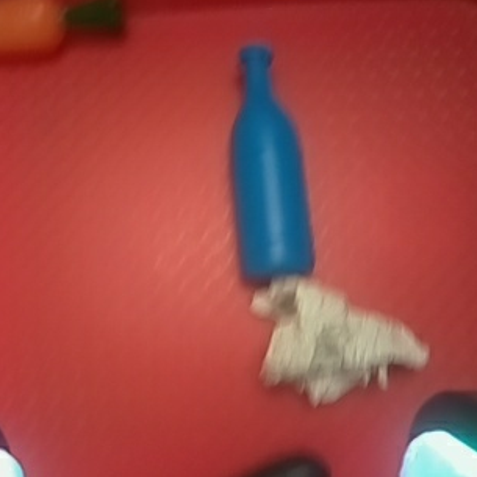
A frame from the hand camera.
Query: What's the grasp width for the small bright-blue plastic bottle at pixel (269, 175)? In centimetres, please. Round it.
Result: It measures about 4 centimetres.
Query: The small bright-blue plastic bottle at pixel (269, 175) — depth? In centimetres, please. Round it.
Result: Around 24 centimetres.
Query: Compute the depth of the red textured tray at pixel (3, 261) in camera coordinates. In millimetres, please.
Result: Roughly 264 millimetres from the viewpoint.
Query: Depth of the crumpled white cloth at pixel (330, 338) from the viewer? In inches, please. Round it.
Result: 9 inches.
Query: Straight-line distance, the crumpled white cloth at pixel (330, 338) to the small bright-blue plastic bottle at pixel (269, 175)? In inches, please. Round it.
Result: ~3 inches
